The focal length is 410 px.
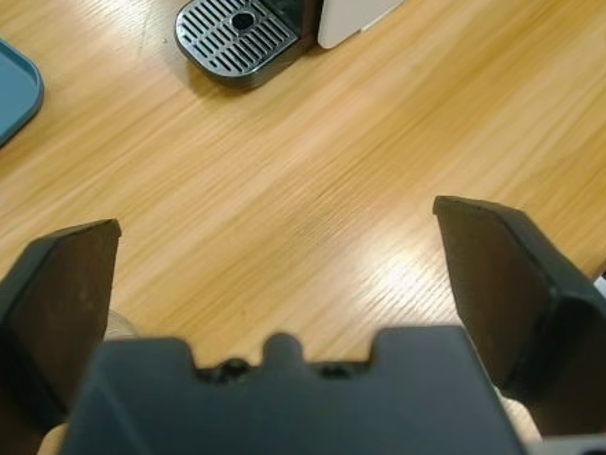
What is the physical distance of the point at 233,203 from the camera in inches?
12.02

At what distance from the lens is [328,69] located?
0.35 meters

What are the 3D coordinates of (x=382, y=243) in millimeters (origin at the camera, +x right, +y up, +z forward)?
(58, -12, 308)

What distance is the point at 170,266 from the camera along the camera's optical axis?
0.28m

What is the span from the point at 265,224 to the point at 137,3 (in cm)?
22.9

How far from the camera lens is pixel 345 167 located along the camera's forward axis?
12.81 inches

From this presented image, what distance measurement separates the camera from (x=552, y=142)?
0.35 metres

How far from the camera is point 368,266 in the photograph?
11.85 inches

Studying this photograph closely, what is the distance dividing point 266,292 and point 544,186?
0.23m

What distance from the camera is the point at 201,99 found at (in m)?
0.33

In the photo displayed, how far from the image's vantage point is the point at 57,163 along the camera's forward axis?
0.982ft

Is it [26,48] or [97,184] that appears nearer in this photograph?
[97,184]

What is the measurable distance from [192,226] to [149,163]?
0.202 feet

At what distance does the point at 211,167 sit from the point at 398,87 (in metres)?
0.17

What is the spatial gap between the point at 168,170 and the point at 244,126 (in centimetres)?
7.0

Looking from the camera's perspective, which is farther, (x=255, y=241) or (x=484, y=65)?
(x=484, y=65)

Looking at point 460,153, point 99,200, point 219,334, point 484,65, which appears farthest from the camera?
point 484,65

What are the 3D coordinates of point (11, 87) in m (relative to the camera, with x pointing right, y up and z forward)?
(-0.231, 0.111, 0.313)

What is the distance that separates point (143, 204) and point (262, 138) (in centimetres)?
10.5

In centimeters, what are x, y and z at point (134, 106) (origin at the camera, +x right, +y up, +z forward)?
(-13.4, 9.6, 32.2)

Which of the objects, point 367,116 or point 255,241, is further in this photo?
point 367,116

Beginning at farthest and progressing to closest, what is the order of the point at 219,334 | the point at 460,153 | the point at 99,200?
the point at 460,153 → the point at 99,200 → the point at 219,334

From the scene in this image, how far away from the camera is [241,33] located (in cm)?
32.5
